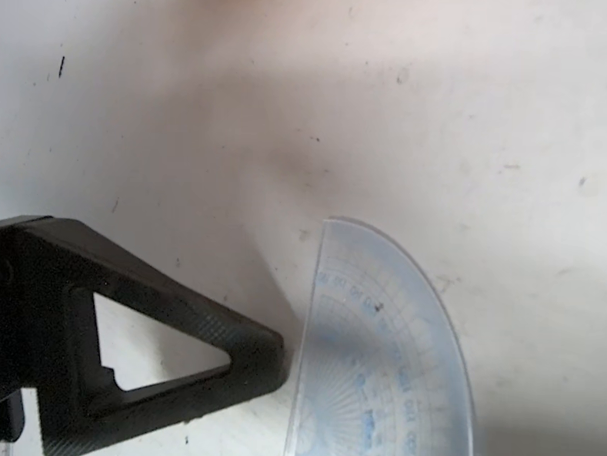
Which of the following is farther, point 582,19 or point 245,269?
point 245,269

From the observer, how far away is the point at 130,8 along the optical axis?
27.8 centimetres

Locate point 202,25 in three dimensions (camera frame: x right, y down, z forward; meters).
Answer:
(-0.037, -0.073, 0.214)

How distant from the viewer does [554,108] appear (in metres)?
0.096

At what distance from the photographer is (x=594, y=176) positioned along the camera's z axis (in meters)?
0.088

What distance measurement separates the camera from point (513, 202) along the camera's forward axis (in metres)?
0.100

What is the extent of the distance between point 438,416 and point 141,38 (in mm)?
217

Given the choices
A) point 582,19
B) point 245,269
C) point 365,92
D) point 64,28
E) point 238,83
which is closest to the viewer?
point 582,19

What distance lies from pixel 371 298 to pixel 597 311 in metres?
0.054

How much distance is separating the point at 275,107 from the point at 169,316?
0.070 m

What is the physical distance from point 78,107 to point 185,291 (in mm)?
211

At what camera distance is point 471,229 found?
0.106m

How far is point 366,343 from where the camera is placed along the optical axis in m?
0.124

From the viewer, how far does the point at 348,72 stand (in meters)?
0.144

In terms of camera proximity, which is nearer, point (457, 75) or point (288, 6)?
point (457, 75)

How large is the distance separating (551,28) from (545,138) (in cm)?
2.1

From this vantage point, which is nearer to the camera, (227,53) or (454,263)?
(454,263)

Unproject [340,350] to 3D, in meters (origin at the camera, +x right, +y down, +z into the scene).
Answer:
(0.010, 0.029, 0.131)

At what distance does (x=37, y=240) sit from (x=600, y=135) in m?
0.130

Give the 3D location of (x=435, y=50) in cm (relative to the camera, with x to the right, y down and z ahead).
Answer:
(3.2, -4.0, 12.2)

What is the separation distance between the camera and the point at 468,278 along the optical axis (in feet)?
0.346

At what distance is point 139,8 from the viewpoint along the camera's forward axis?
0.267 metres

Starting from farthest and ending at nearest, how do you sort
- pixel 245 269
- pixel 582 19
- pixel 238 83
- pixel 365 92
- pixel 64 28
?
pixel 64 28
pixel 238 83
pixel 245 269
pixel 365 92
pixel 582 19
